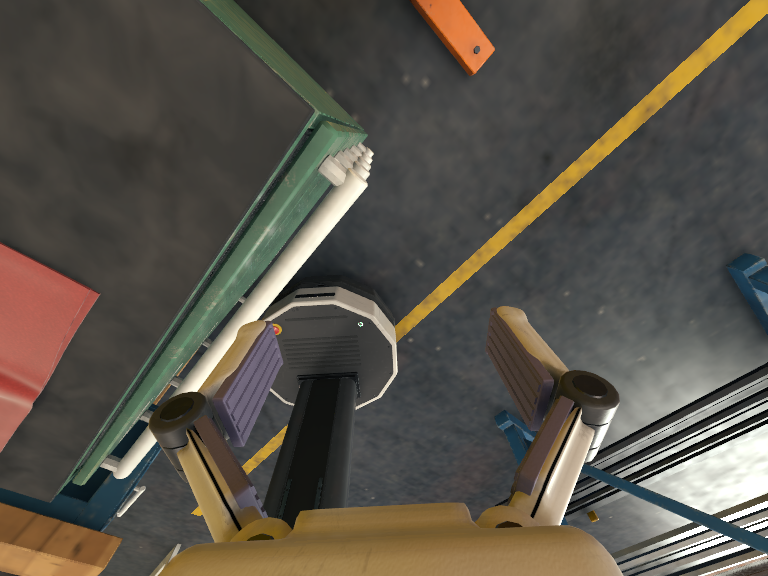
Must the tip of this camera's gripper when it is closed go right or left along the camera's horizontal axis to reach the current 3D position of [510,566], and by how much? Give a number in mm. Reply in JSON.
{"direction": "right", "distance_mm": 19}

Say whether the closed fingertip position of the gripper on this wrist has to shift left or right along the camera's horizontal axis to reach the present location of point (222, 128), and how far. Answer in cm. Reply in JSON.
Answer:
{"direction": "left", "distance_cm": 10.4}

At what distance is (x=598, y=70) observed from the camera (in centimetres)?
90.9

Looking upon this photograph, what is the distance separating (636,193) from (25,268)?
153.5cm

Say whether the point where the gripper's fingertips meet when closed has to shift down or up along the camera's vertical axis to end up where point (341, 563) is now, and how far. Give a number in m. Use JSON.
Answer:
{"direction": "down", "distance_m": 0.019}

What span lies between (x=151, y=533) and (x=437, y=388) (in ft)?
8.195

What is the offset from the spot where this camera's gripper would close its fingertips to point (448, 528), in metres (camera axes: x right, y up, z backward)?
(0.012, -0.019, 0.086)

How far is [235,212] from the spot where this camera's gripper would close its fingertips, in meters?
0.155

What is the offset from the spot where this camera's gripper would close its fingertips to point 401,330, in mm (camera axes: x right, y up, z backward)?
(82, -177, -1223)

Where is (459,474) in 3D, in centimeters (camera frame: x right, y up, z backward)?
(49.5, -122.3, -190.6)

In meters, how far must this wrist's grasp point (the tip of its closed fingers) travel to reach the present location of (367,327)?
0.913

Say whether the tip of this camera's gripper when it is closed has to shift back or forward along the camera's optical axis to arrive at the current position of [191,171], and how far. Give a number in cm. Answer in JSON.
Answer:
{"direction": "forward", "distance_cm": 6.6}

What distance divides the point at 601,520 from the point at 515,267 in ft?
7.857

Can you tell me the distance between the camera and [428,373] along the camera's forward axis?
1.487 m

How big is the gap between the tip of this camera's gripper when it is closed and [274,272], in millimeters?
185

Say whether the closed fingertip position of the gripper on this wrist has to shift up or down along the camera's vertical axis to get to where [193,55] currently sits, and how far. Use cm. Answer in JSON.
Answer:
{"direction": "up", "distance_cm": 15.9}

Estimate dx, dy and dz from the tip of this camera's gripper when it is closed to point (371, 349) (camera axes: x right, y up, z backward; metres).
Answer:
(-0.046, -0.208, -0.949)

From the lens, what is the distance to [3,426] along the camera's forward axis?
1.021 ft

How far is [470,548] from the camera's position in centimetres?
4.4

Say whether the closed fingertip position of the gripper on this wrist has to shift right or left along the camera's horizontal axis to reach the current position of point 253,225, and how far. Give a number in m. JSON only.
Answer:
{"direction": "left", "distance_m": 0.109}
